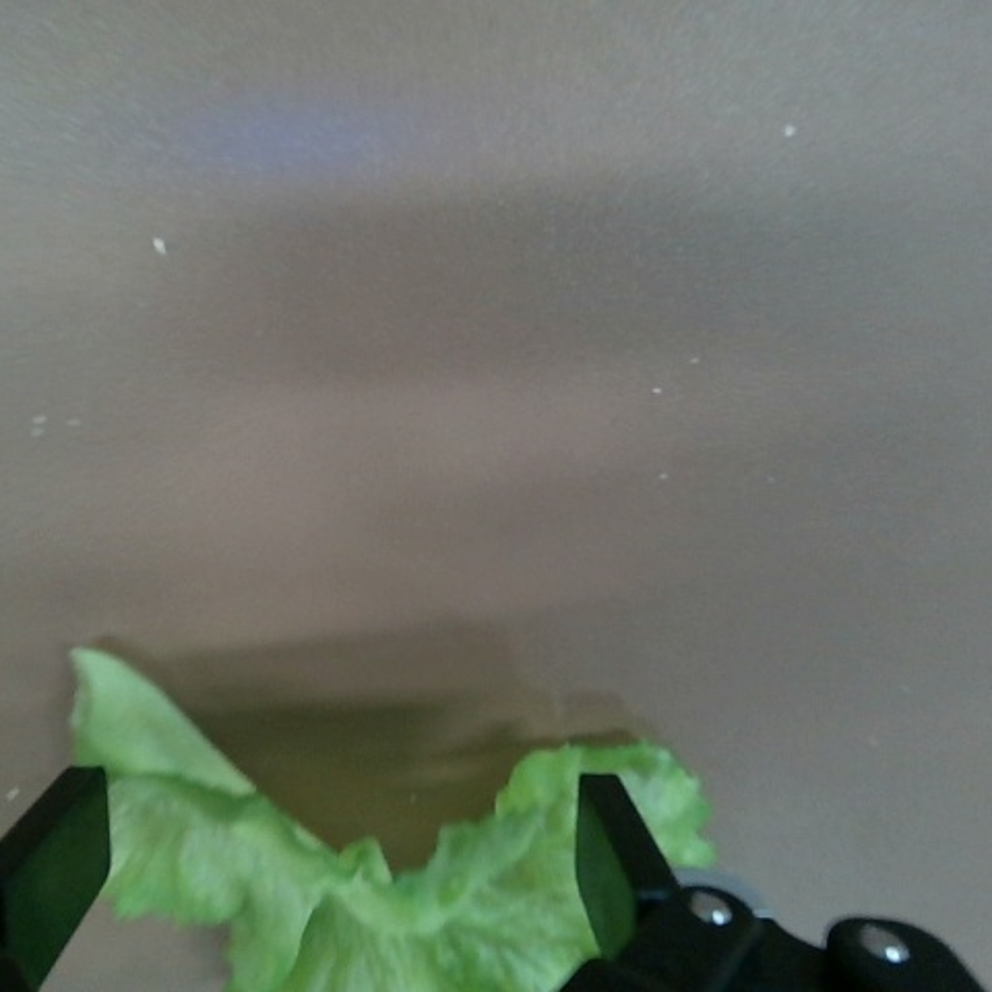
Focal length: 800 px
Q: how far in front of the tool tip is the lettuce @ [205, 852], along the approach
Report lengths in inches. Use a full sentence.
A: The lettuce @ [205, 852] lies ahead of the gripper tips, along the gripper axis, by 0.4 inches.
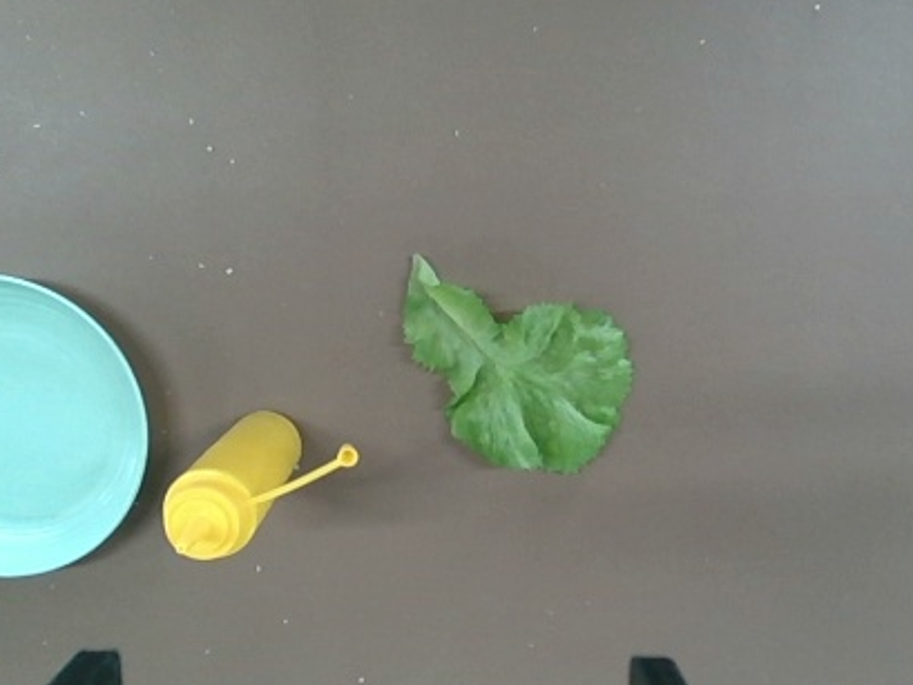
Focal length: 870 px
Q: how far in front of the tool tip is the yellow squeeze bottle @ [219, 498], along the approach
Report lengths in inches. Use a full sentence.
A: The yellow squeeze bottle @ [219, 498] lies ahead of the gripper tips, along the gripper axis, by 10.1 inches.
